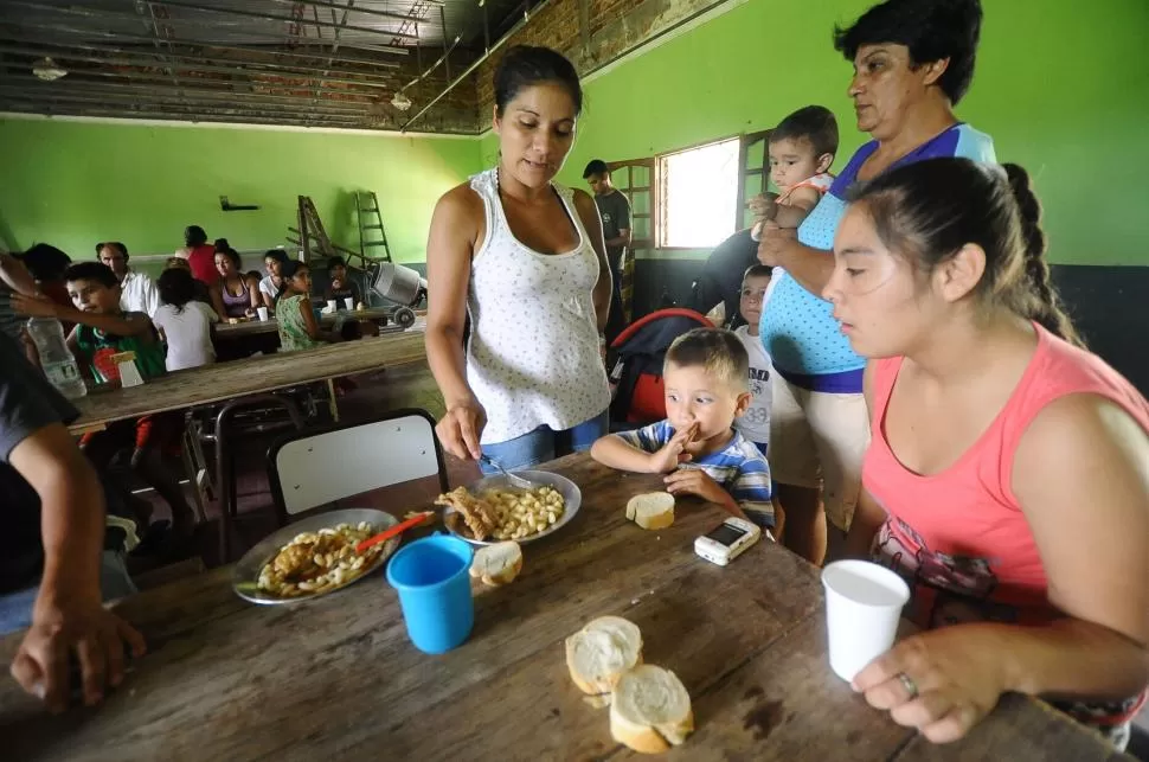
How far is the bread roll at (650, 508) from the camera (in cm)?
108.6
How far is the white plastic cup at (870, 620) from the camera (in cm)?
66.8
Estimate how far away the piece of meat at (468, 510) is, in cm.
106.2
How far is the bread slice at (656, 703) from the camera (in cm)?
62.7
